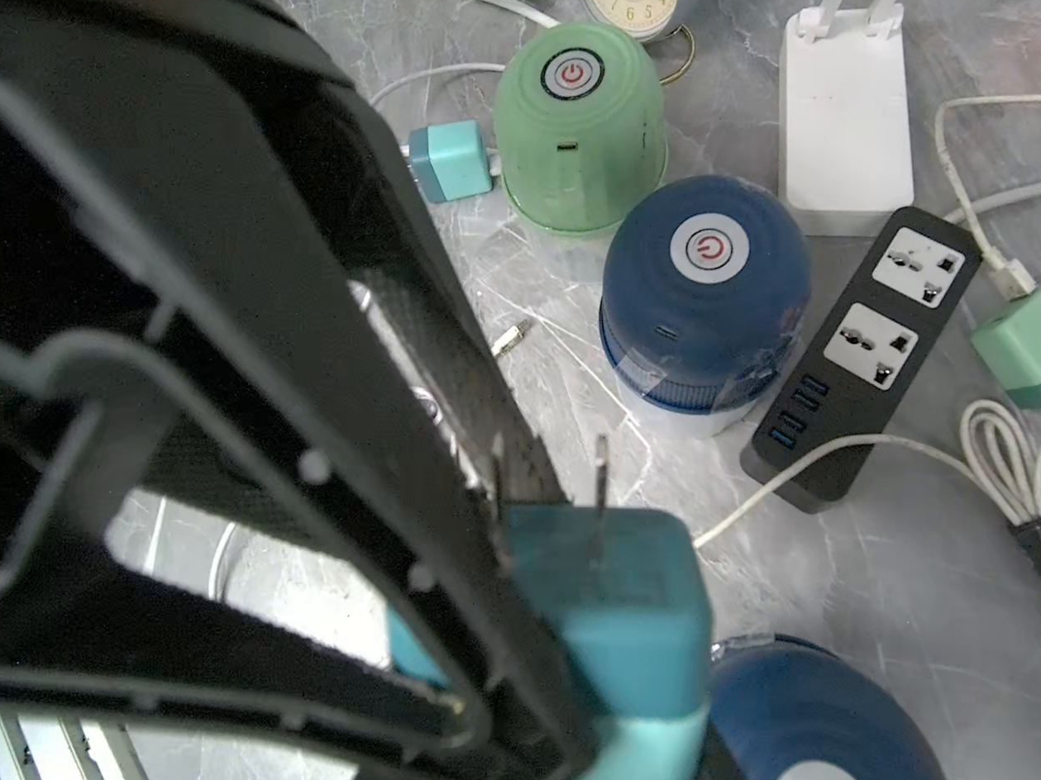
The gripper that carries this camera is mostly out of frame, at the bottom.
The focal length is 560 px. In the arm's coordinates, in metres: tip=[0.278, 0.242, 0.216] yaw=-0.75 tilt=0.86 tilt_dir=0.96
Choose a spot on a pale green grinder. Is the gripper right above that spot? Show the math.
Pale green grinder: at (580, 110)
Where the gripper would land: (595, 685)
Gap right in the picture ≈ 0.008 m (as if seen from straight overhead; perspective puts the point's pixel left of the landing spot)
Gap up in the picture ≈ 0.228 m
Picture right, in the arm's axes = (cos(yaw), sin(yaw)) = (cos(-0.75), sin(-0.75)) = (0.732, -0.682)
Picture up, in the arm's axes = (-sin(yaw), cos(yaw)) = (0.682, 0.732)
Move = gap right * picture right + gap up * picture up = 0.008 * (0.732, -0.682) + 0.228 * (0.682, 0.732) = (0.161, 0.161) m
Target = tip + move = (0.278, 0.242) + (0.161, 0.161) = (0.439, 0.403) m
Distance to move = sqrt(0.161^2 + 0.161^2) = 0.228 m
Lined up (within 0.02 m)? 0.228 >= 0.02, so no
